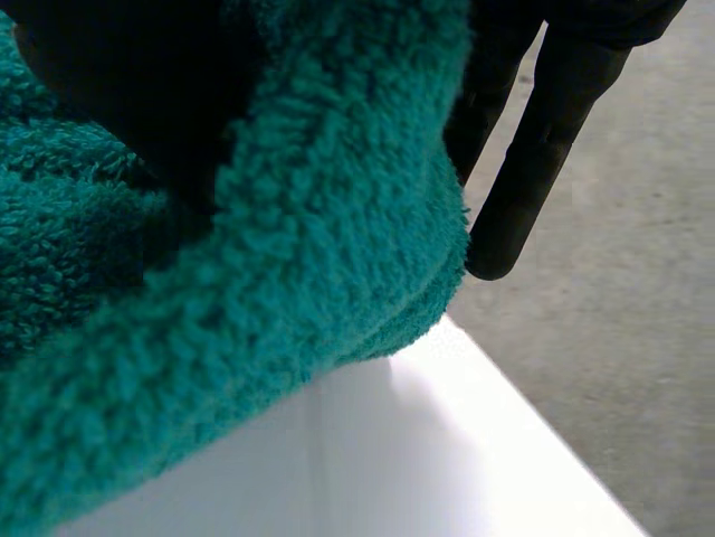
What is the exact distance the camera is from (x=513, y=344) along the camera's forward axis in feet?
1.86

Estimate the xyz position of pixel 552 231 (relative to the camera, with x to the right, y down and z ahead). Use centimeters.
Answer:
(24.1, -4.1, 53.1)

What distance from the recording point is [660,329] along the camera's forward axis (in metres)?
0.59

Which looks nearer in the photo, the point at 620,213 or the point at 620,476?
the point at 620,213

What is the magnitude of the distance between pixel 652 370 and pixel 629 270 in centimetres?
16.1

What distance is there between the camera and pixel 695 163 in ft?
1.73

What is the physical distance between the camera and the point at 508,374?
58.1cm

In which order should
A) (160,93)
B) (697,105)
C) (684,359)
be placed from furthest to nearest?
(684,359) → (697,105) → (160,93)

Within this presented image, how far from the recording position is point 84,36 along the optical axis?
61 mm

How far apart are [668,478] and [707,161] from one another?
47.2cm

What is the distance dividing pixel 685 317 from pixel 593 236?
0.19 meters

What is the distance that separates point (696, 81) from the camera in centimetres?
50.1

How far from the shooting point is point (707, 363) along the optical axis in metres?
0.61

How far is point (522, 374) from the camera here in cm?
58.2

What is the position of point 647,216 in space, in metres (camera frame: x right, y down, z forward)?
(0.363, -0.060, 0.540)

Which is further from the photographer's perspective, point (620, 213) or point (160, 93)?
point (620, 213)

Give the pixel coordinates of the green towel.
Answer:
(223, 280)
